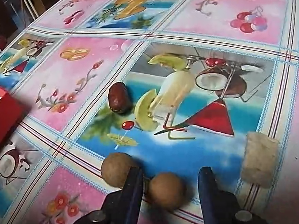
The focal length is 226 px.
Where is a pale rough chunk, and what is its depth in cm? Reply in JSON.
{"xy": [261, 162], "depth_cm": 10.2}
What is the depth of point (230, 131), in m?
0.142
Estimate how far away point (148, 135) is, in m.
0.154
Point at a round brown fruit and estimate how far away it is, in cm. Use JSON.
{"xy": [167, 190], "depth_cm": 11.1}
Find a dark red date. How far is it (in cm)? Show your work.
Pixel: (119, 97)
Edge pixels: (108, 102), (129, 95)
Size in pixels = √((129 - 108)² + (102 - 95)²) = 22 px
True size ≈ 1.7 cm
Depth = focal length × true size / size in pixels = 226 × 1.7 / 22 = 17.5 cm
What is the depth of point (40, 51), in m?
0.286
